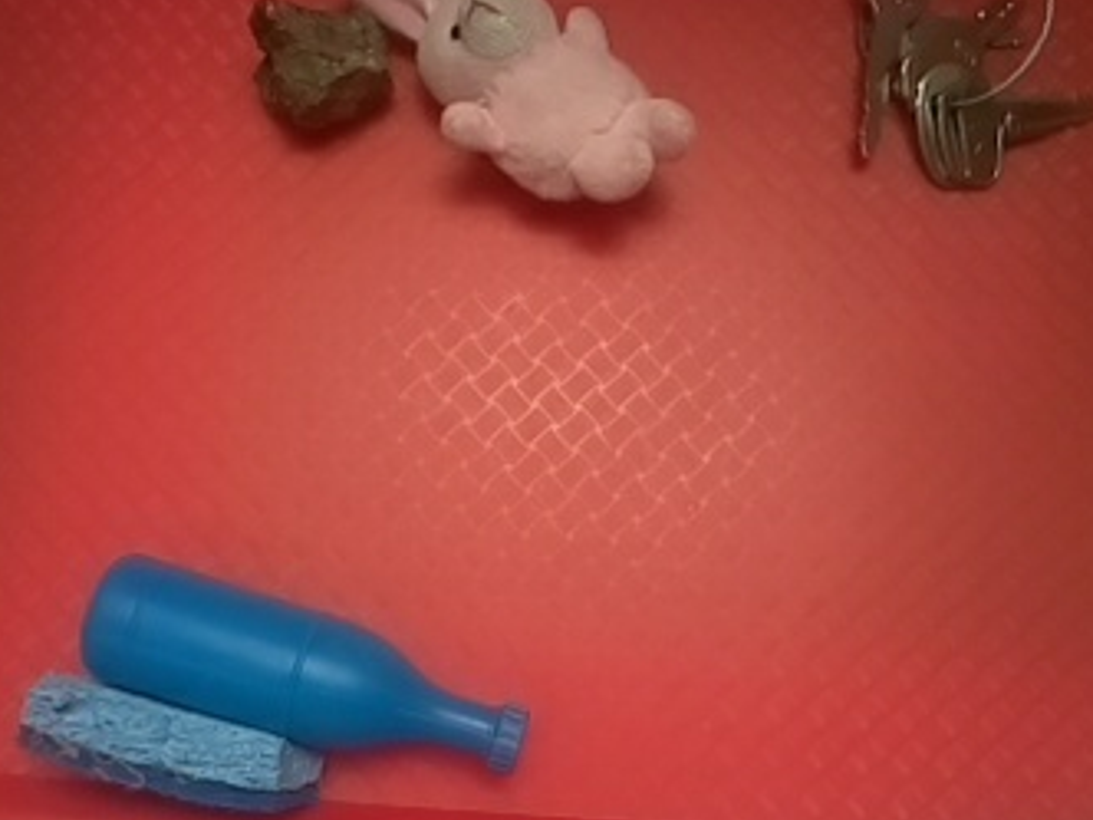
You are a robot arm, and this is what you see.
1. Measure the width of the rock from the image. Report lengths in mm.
36 mm.
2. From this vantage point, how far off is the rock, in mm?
279 mm.
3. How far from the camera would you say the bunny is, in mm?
271 mm.
